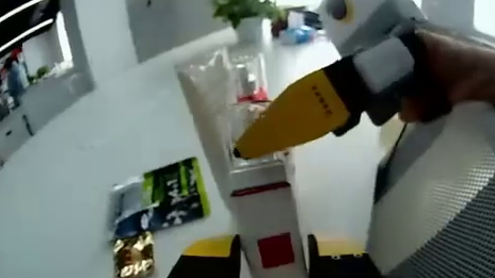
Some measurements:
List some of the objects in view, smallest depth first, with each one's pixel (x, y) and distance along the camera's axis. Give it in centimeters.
1. clear plastic bag: [204, 79]; 15.1 cm
2. clear plastic bag: [248, 68]; 19.8 cm
3. green black snack packet: [173, 195]; 28.5 cm
4. blue plastic item: [304, 34]; 89.2 cm

